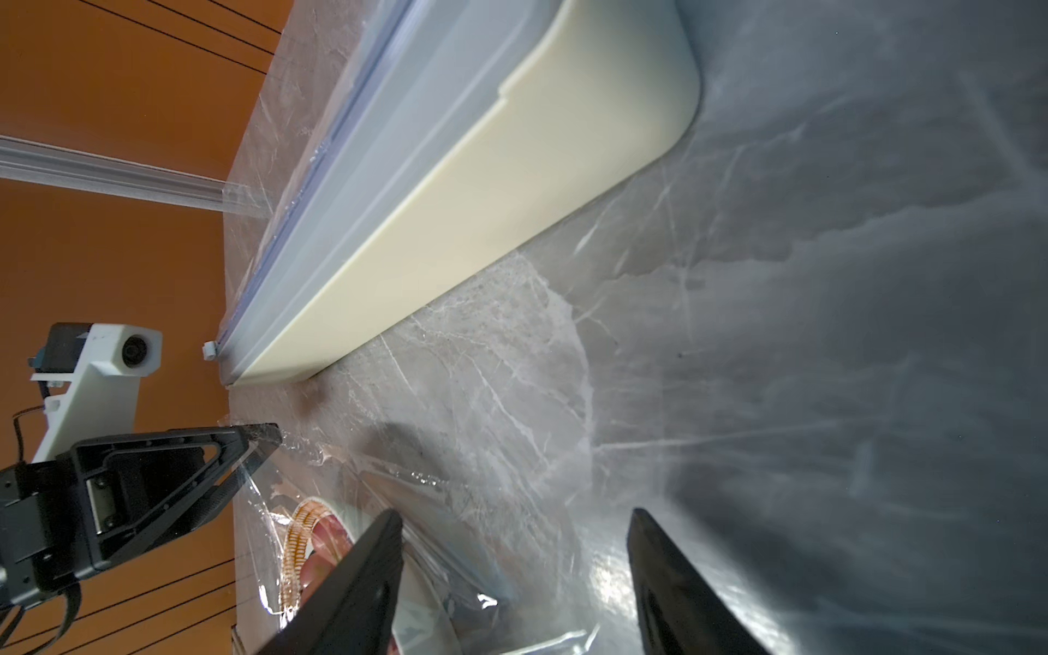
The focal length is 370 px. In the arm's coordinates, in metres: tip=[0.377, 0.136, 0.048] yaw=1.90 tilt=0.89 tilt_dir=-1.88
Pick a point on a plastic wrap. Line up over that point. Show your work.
Plastic wrap: at (475, 603)
Spot straight below the gripper: (596, 484)
Offset right in the image ≈ -0.063 m
Offset up in the image ≈ -0.068 m
Image right, in the arm's axes = (cos(yaw), sin(yaw)) = (cos(1.90), sin(1.90)) = (-0.323, 0.946)
Image up, in the arm's axes = (-sin(yaw), cos(yaw)) = (-0.946, -0.323)
Move = offset right × image right + offset up × image up = -0.063 × (-0.323, 0.946) + (-0.068) × (-0.946, -0.323) = (0.085, -0.038) m
Goal = tip + move = (0.377, 0.136) + (0.085, -0.038) = (0.462, 0.098) m
Distance to move = √(0.085² + (-0.038)²) = 0.093 m
Already lined up (within 0.02 m)? 0.093 ≥ 0.02, so no
